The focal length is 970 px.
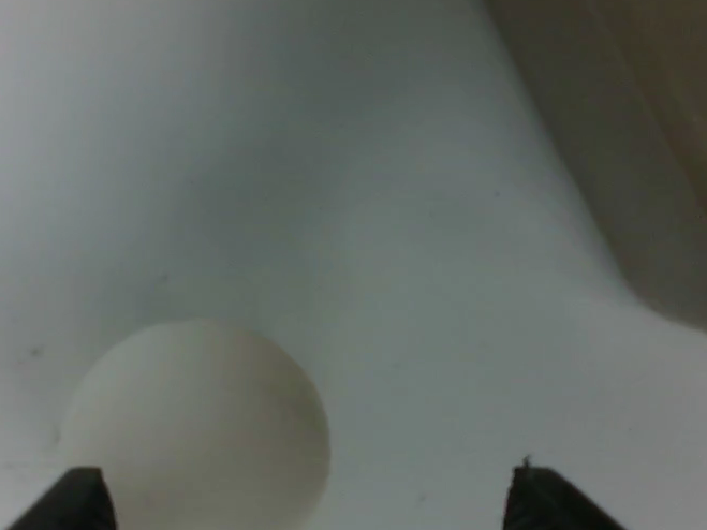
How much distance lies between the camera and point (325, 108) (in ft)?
0.60

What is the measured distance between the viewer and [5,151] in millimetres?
170

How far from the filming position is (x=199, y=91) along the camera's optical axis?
0.18 meters

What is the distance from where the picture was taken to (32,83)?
173mm

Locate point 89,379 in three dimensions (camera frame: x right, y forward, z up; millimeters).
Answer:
(-45, 163, -20)

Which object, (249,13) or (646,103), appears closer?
(646,103)

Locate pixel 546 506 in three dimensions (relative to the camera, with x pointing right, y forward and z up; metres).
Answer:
(0.020, 0.102, -0.025)

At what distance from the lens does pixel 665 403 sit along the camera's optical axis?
0.605 ft

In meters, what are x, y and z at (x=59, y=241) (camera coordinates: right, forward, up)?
(-0.052, 0.168, 0.004)

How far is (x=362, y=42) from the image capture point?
18.7 centimetres

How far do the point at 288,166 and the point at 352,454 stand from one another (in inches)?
2.12

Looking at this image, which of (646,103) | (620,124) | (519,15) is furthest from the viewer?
(519,15)

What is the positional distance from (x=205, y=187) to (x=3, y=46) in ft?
0.14

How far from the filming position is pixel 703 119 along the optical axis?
0.10 meters

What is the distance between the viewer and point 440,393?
17.6 cm

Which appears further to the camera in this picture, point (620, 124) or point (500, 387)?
point (500, 387)

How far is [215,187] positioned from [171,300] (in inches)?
0.89

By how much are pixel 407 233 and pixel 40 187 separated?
0.07 metres

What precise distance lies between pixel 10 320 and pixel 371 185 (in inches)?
2.74

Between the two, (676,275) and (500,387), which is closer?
(676,275)

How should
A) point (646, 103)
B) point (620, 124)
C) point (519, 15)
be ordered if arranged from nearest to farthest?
point (646, 103)
point (620, 124)
point (519, 15)

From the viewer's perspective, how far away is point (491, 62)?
19.1 centimetres

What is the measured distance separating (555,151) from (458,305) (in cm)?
3.5
